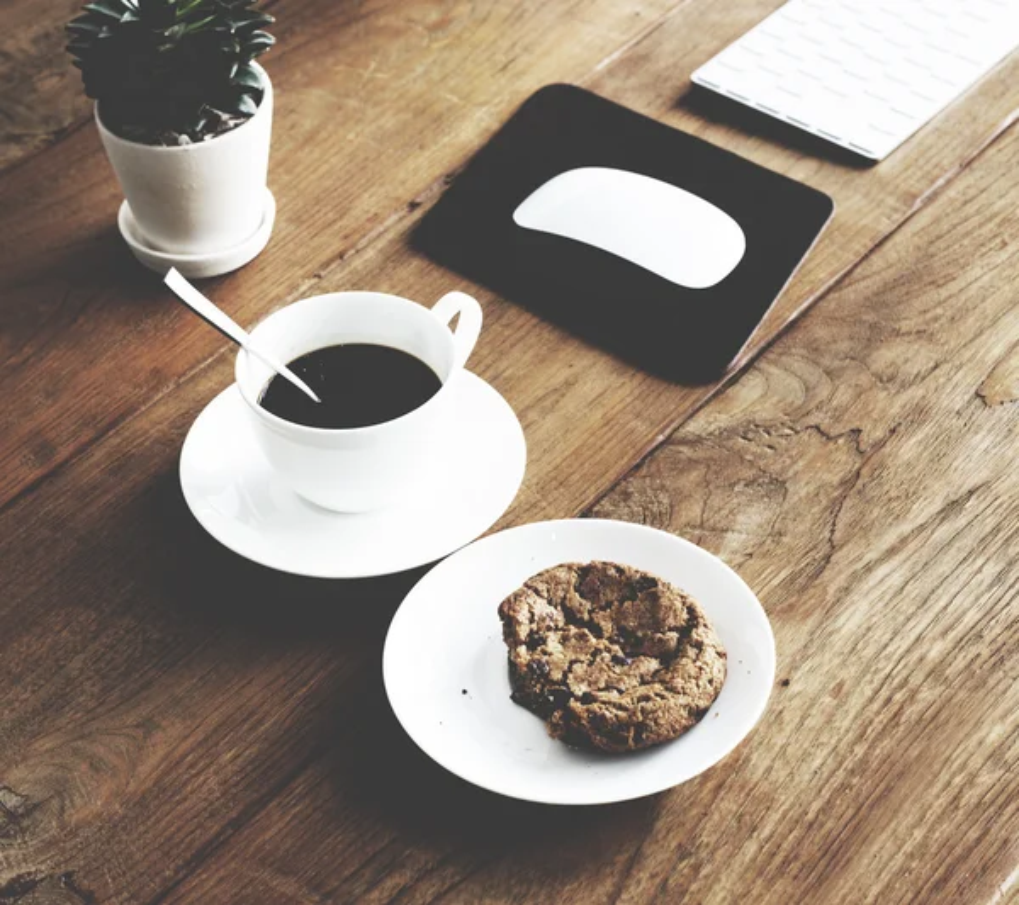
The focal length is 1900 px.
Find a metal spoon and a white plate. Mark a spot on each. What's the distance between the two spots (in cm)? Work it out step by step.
Metal spoon: at (230, 328), depth ≈ 78.9 cm
White plate: at (478, 680), depth ≈ 72.9 cm
Offset in the image plane ≈ 17.3 cm
Depth offset = 78.9 - 72.9 = 6.0 cm
Straight-line distance = sqrt(offset in the image plane^2 + depth offset^2) = sqrt(17.3^2 + 6.0^2) = 18.3 cm
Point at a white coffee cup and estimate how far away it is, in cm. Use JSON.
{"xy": [372, 445], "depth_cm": 75.2}
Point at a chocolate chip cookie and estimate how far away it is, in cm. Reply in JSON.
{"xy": [610, 656], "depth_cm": 71.9}
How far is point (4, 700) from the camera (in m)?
0.75
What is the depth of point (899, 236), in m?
0.93
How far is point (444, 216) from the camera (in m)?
0.94
